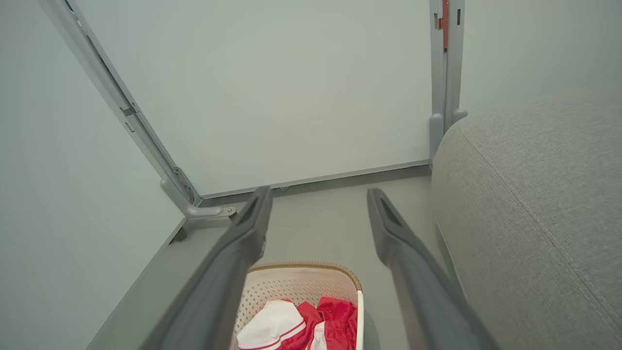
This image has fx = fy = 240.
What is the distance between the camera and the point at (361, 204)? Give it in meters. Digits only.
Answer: 0.818
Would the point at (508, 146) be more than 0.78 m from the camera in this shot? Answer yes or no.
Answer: no
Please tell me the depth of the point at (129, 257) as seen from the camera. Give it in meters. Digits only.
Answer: 0.689
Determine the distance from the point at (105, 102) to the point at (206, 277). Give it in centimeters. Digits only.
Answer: 87.2
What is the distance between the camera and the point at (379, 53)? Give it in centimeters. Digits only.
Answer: 64.7
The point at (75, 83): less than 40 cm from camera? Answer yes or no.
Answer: no
